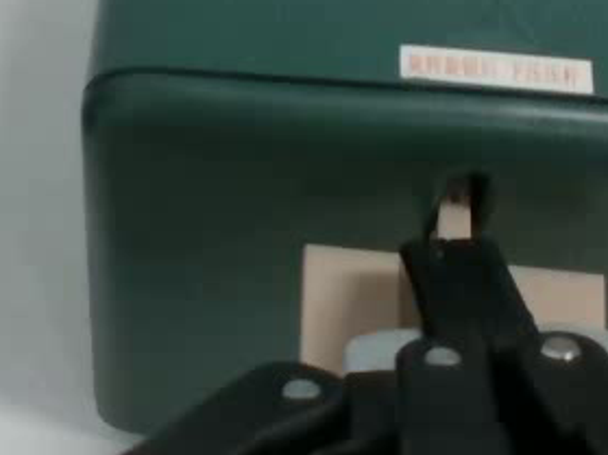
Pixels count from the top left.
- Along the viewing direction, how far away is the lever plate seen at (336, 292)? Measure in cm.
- 21.5 cm.
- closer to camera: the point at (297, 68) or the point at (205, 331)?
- The point at (297, 68).
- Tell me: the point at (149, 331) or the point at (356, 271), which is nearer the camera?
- The point at (356, 271).
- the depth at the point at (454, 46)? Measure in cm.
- 20.5 cm.
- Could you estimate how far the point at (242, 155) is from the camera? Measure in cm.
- 20.5 cm.
